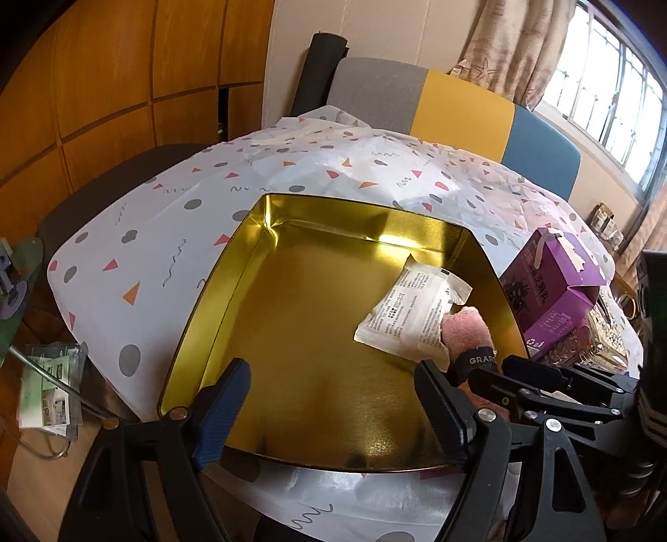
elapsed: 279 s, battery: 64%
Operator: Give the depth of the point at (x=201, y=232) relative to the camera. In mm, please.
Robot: 312 mm
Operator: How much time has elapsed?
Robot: The elapsed time is 279 seconds.
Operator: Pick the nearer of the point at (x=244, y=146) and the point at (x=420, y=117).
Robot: The point at (x=244, y=146)
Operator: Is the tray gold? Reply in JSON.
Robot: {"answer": "yes"}
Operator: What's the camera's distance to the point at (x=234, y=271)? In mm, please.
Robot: 241 mm
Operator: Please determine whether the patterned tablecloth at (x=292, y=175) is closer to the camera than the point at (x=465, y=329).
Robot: No
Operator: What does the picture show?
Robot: A gold tray holding a white packet and a rolled pink cloth sits on a table with a patterned cover, with black gripper parts in front and a purple box to the right.
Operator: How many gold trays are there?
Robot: Just one
